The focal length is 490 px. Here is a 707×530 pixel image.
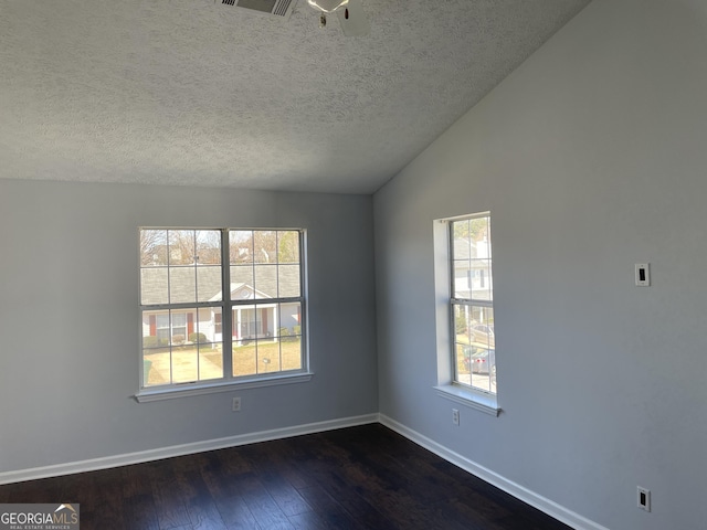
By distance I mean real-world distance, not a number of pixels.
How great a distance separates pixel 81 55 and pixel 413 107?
6.77 ft

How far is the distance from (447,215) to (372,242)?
4.22 ft

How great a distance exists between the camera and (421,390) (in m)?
4.27

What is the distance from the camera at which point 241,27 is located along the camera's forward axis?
254 centimetres

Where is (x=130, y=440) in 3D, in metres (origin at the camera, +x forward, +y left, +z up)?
(4.00, 1.80, -1.42)

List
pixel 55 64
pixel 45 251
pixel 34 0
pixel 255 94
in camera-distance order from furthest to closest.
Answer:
pixel 45 251
pixel 255 94
pixel 55 64
pixel 34 0

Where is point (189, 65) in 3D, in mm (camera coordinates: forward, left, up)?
(2748, 914, 1111)

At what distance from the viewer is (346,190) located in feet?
15.8

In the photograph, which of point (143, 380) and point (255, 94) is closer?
point (255, 94)

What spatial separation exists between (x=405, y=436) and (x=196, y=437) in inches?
72.6

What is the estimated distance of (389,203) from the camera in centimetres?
472

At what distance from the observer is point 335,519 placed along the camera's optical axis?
10.0 ft

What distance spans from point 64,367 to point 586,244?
3.80m

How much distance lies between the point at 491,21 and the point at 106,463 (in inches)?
164

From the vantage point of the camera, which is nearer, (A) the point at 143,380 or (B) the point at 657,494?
(B) the point at 657,494

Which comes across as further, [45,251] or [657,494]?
[45,251]

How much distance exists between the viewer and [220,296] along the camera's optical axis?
14.5ft

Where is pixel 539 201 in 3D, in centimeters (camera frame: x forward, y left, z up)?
(306, -115, 39)

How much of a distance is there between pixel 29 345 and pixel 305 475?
7.55ft

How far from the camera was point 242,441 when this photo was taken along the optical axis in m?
4.39

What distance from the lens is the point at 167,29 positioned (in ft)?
8.10

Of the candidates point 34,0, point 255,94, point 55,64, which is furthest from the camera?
point 255,94

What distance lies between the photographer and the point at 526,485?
3176 mm
